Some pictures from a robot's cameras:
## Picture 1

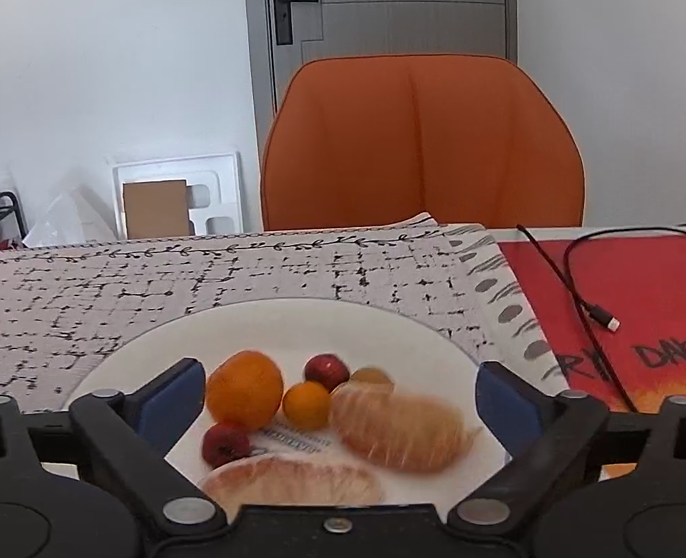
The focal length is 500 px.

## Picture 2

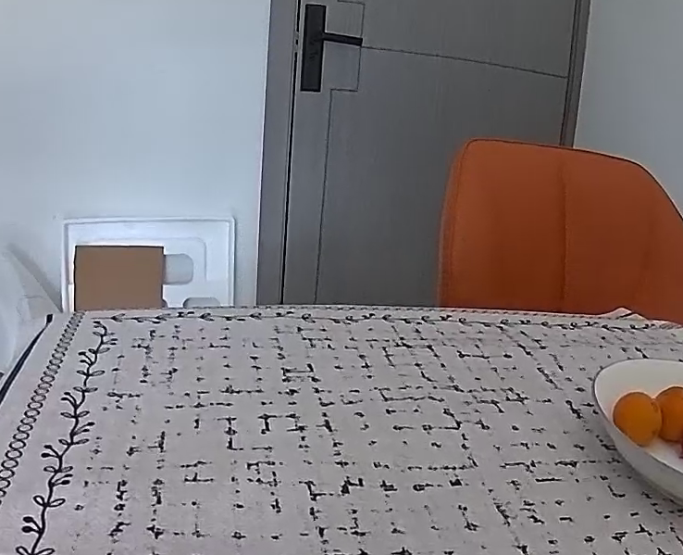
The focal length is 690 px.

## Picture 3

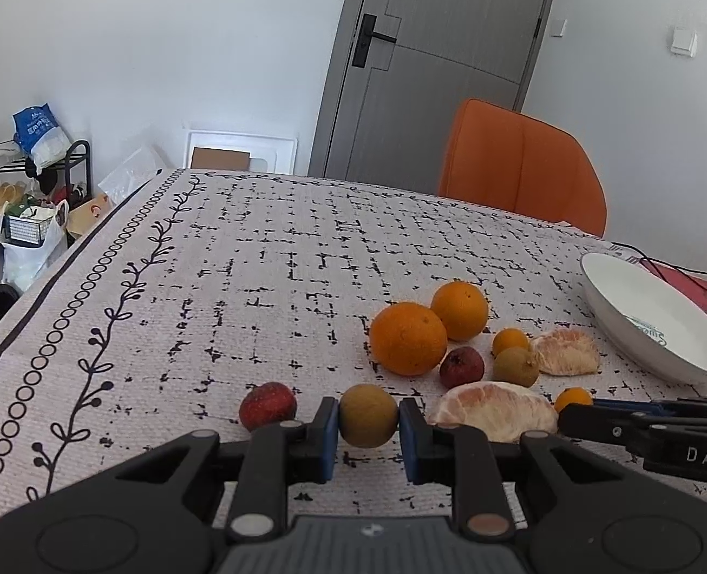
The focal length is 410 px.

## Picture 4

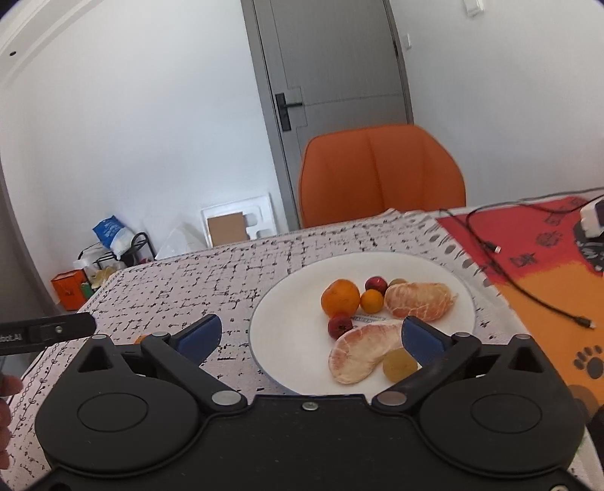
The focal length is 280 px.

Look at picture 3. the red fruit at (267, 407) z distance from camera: 15.9 centimetres
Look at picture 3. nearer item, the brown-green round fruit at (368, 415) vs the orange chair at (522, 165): the brown-green round fruit
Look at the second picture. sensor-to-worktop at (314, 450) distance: 41.9 centimetres
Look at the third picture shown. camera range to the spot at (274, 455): 8.2 centimetres
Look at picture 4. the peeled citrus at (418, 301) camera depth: 24.8 centimetres
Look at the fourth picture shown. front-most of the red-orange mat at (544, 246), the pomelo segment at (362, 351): the pomelo segment
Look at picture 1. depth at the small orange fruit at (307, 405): 23.8 centimetres
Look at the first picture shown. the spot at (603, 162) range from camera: 107.4 centimetres
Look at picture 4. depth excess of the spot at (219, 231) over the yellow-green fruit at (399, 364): 153.6 centimetres
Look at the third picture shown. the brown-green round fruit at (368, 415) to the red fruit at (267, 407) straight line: 4.9 centimetres
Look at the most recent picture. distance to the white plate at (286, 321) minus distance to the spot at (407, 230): -15.2 centimetres
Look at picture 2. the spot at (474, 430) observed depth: 46.4 centimetres
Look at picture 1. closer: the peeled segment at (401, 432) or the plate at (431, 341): the peeled segment
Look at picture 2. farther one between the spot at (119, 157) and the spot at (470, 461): the spot at (119, 157)
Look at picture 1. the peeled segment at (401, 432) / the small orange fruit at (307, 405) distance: 5.1 centimetres
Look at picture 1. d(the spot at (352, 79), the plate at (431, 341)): 54.5 centimetres
